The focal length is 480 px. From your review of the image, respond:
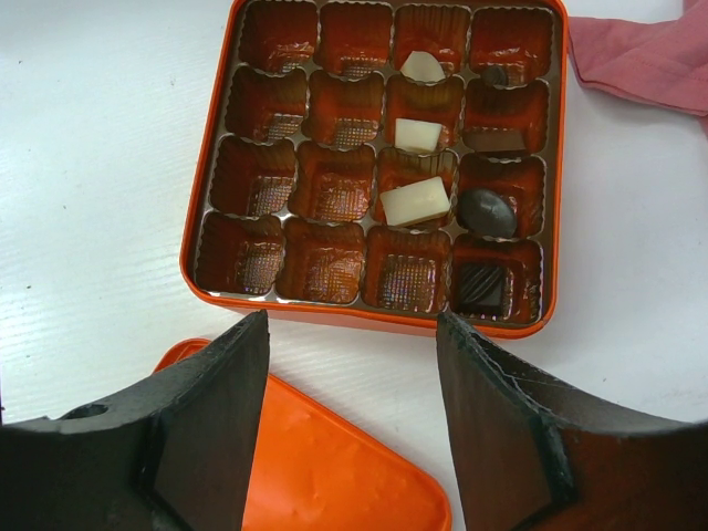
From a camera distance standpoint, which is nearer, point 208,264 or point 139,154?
point 208,264

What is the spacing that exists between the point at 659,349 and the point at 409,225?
15.3 centimetres

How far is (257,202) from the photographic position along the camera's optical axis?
11.66 inches

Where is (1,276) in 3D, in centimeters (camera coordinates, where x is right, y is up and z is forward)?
(-23.3, -0.7, 31.5)

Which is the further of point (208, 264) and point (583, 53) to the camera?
point (583, 53)

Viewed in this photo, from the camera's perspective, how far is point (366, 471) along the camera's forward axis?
0.259 metres

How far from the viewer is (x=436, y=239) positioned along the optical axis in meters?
0.251

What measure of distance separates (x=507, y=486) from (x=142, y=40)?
37.1cm

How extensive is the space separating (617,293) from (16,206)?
388 mm

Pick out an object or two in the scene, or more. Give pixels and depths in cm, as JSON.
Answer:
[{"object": "orange tin", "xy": [558, 166], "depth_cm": 22.8}]

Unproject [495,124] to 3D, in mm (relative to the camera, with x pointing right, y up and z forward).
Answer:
(80, 80, 272)

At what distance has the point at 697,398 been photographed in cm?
25.2

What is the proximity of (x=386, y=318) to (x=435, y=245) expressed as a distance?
2.24 inches

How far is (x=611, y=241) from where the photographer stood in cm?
27.4

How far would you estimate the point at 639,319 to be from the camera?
0.263 meters

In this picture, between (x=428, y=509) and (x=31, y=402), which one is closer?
(x=428, y=509)

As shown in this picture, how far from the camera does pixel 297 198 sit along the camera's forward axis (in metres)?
0.265

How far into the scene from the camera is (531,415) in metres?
0.071
